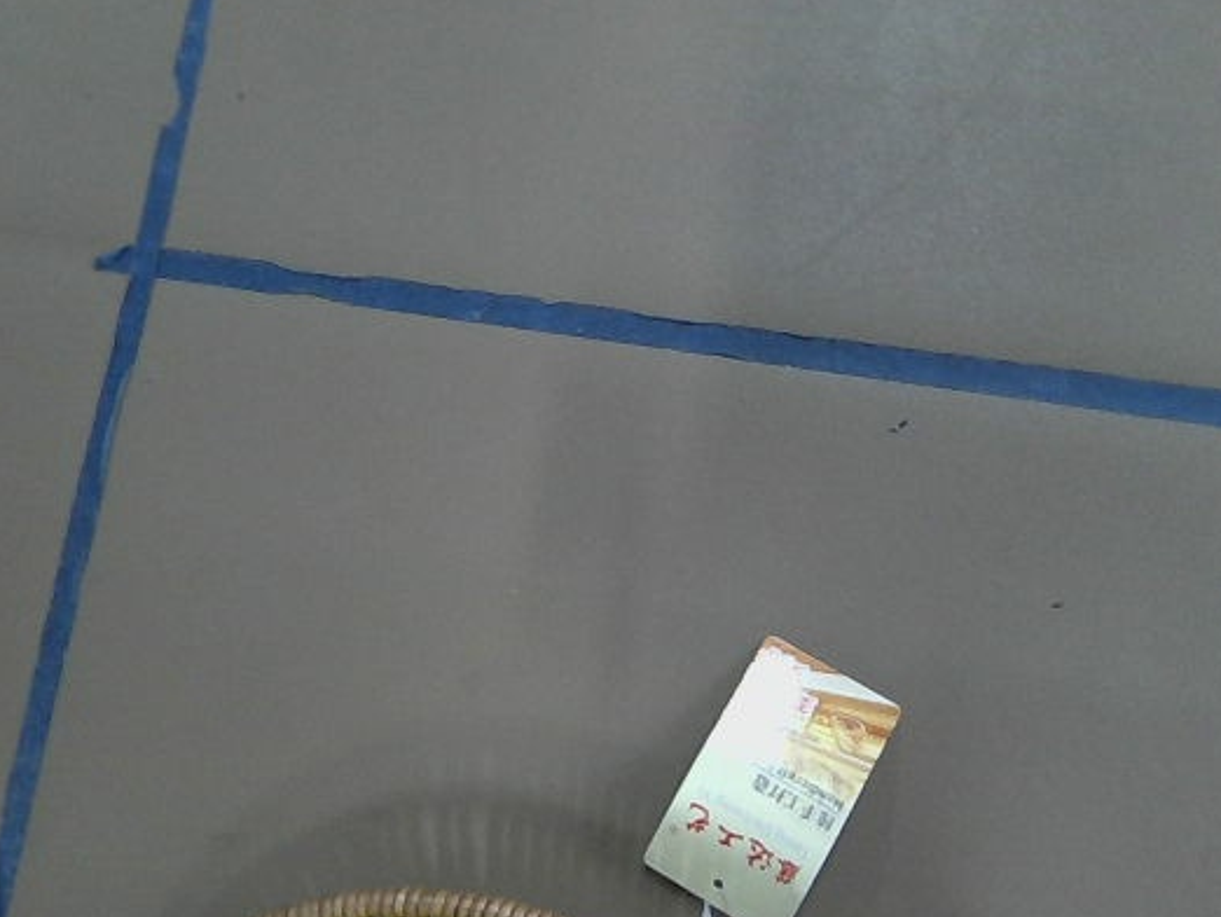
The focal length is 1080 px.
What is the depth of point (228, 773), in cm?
32.6
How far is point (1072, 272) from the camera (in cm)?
30.2
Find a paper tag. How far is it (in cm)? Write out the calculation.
Pixel: (759, 810)
Opposite edges: (708, 900), (837, 674)
Size in the image = √((837 - 708)² + (900 - 674)²) = 260 px
Physical size ≈ 7.0 cm
Distance from the camera = focal length · physical size / size in the image = 1080 · 7.0 / 260 = 29.1 cm
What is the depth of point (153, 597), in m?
0.335
